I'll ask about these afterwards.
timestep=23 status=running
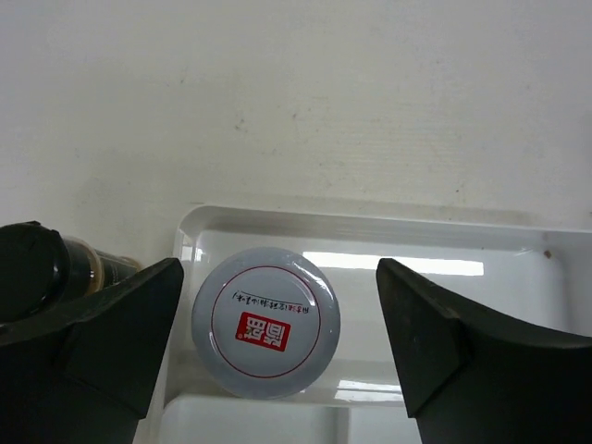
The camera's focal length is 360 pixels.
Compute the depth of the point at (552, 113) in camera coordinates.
Along the camera's viewing axis, the point at (552, 113) is 28.6cm out.
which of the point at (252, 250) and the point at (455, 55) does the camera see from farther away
Looking at the point at (252, 250) and the point at (455, 55), the one further back is the point at (455, 55).
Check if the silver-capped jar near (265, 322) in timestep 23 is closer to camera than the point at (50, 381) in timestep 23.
Nope
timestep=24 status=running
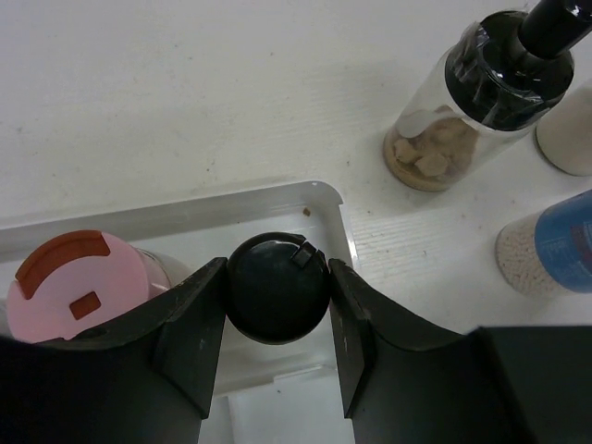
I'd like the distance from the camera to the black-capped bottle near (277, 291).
The scene depth at the black-capped bottle near (277, 291) is 13.0cm.
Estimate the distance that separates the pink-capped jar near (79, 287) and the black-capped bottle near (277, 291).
As the crow flies, the pink-capped jar near (79, 287) to the black-capped bottle near (277, 291) is 6.9cm.
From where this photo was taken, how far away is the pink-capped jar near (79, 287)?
The depth of the pink-capped jar near (79, 287) is 12.3cm.
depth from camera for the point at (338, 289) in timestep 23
Seen from the camera, the point at (338, 289) in timestep 23 lies at a depth of 24.4cm.
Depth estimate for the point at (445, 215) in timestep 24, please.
The z-distance from the camera to the point at (445, 215) in timestep 24 is 26.7cm.
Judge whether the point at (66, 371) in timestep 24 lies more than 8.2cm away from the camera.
Nope
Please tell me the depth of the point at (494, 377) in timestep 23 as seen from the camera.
By my estimate, the point at (494, 377) in timestep 23 is 6.4cm from the camera.
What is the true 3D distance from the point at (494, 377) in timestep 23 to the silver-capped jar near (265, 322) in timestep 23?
The point at (494, 377) in timestep 23 and the silver-capped jar near (265, 322) in timestep 23 are 9.5cm apart.
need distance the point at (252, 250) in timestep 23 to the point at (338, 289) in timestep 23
Measured point to point, the point at (252, 250) in timestep 23 and the point at (338, 289) in timestep 23 are 10.8cm apart.
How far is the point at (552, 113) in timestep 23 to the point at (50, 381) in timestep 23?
Measured in 3D, the distance from the point at (552, 113) in timestep 23 to the point at (50, 381) in timestep 23 is 35.8cm.
